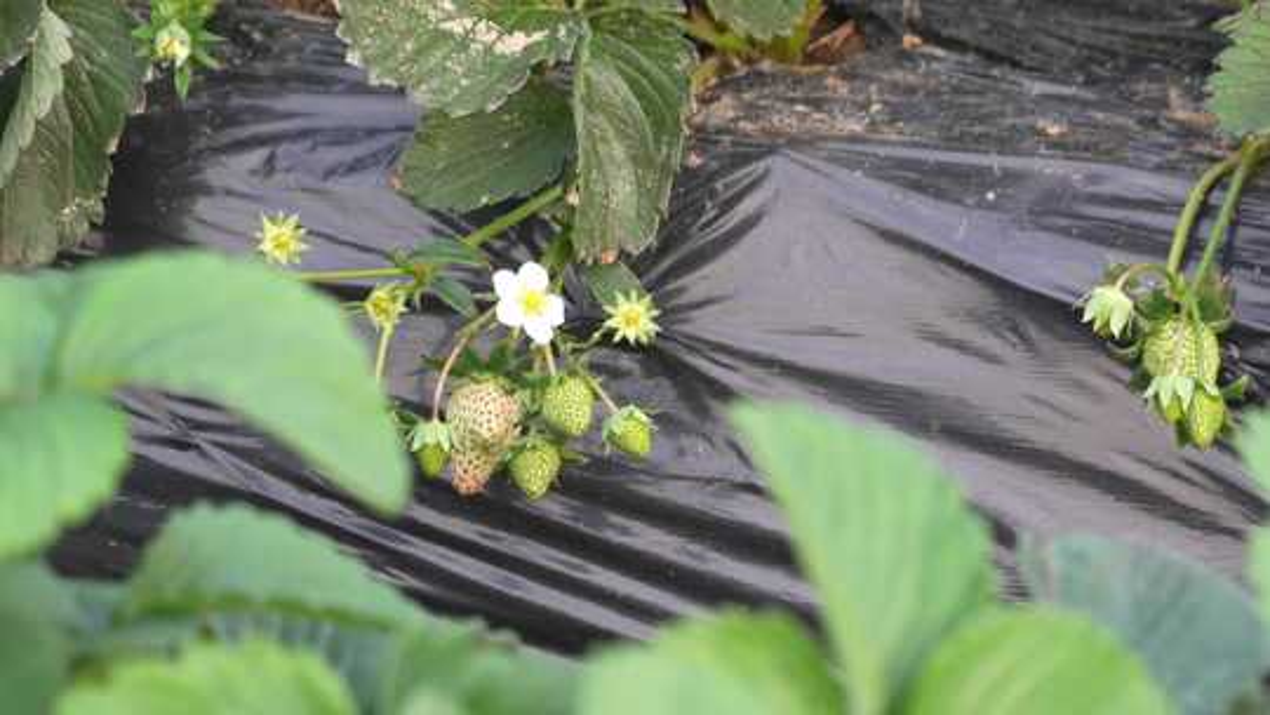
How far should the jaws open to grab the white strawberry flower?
24 millimetres
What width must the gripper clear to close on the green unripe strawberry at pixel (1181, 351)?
22 millimetres
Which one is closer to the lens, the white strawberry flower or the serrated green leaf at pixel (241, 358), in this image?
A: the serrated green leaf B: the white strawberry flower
A
